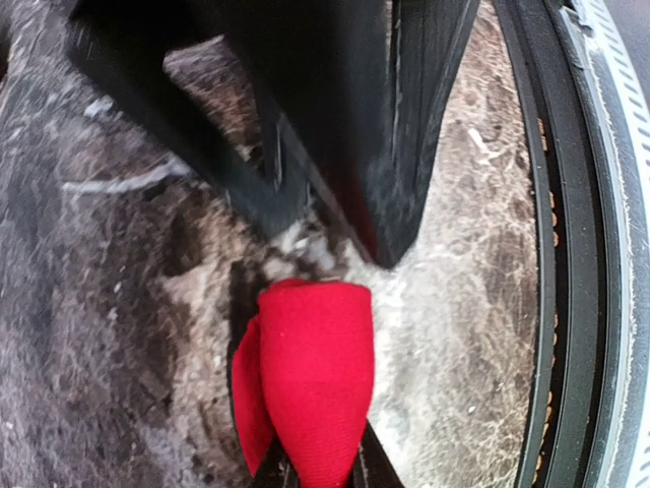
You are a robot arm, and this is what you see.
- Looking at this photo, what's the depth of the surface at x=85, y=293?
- 0.10 meters
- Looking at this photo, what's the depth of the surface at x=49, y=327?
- 0.09 meters
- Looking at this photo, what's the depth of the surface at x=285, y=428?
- 0.07 meters
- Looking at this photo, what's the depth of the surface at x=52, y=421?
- 0.09 meters
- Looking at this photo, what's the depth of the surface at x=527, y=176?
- 0.12 meters
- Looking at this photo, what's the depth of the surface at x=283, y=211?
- 0.10 meters
